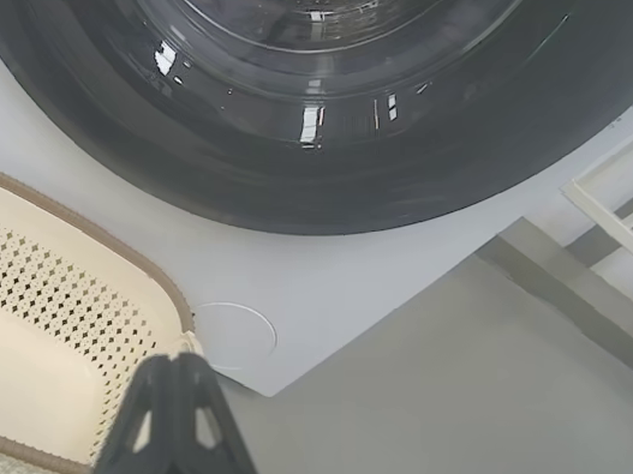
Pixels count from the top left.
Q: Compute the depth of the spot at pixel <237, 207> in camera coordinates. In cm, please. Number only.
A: 43.9
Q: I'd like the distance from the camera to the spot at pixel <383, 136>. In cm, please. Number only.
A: 42.9
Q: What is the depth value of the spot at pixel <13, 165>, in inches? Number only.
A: 17.7
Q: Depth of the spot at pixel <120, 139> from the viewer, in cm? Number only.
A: 40.2
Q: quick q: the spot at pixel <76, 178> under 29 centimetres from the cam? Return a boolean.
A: false
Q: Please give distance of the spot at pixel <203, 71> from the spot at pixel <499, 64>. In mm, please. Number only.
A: 191
